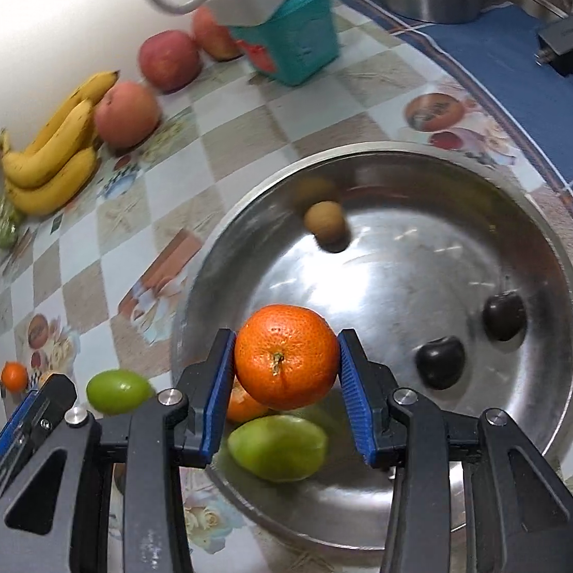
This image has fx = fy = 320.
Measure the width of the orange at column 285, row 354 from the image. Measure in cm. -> It measures about 3.5 cm.
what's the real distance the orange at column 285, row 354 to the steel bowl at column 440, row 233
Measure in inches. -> About 5.2 in.
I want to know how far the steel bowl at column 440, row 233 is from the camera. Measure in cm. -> It's 17.5 cm away.
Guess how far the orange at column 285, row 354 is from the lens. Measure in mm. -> The orange at column 285, row 354 sits about 96 mm away.
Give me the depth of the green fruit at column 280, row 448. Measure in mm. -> Maybe 136 mm.
